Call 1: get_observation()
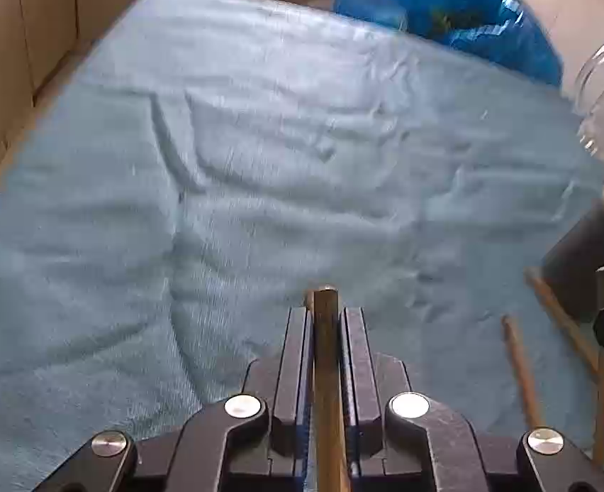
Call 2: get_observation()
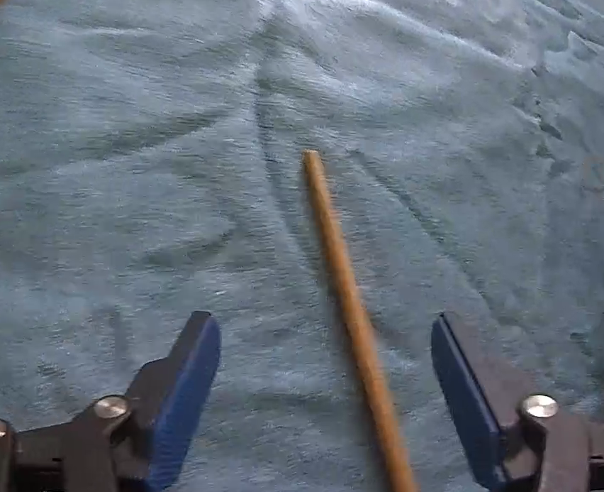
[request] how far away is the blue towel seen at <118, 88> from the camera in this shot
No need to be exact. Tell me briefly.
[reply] Approximately 162 mm.
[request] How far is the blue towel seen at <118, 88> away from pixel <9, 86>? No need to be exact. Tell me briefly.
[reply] I get 52 mm.
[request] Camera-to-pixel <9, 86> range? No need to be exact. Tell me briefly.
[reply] That's 148 mm.
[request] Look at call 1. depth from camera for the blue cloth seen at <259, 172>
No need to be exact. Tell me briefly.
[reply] Depth: 317 mm.
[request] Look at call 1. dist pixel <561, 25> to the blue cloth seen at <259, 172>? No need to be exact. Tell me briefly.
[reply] 919 mm or so.
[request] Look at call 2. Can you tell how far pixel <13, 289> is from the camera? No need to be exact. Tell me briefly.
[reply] It's 130 mm away.
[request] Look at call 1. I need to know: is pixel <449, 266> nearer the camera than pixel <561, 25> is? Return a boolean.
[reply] True
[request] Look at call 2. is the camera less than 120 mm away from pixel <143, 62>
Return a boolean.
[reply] False
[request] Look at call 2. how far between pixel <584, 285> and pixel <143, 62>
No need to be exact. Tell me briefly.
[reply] It comes to 242 mm.
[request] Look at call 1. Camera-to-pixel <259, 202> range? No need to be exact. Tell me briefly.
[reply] Roughly 302 mm.
